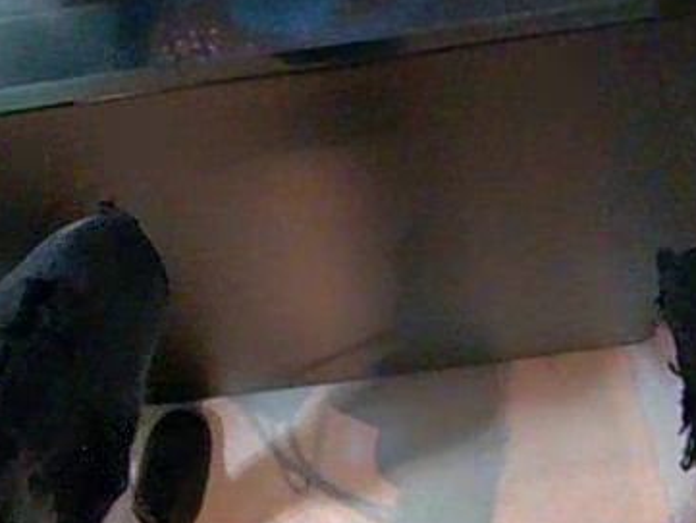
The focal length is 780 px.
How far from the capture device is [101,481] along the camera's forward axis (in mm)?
82

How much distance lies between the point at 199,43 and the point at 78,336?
0.206 meters

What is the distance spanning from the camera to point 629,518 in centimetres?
67.2

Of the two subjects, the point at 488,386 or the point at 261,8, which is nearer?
the point at 261,8

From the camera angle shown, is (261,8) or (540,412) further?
(540,412)

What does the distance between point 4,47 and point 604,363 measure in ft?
1.932

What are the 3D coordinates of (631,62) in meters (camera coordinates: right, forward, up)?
(0.109, 0.292, 0.076)

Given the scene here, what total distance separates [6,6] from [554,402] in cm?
57.3

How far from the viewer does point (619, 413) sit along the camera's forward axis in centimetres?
69.7

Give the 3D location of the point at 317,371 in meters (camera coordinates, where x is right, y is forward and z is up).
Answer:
(-0.029, 0.726, -0.099)

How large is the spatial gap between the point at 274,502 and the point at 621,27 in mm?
564

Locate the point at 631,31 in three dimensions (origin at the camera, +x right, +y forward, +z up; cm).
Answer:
(10.3, 27.5, 8.3)

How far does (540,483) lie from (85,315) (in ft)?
2.187

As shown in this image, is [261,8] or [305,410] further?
[305,410]

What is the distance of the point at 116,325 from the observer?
0.086 m

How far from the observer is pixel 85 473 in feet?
0.259

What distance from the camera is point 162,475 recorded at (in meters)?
0.727

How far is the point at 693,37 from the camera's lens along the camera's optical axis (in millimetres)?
282

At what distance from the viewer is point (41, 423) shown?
0.071m

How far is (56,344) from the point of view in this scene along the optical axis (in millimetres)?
75

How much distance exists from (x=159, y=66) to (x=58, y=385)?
0.710ft
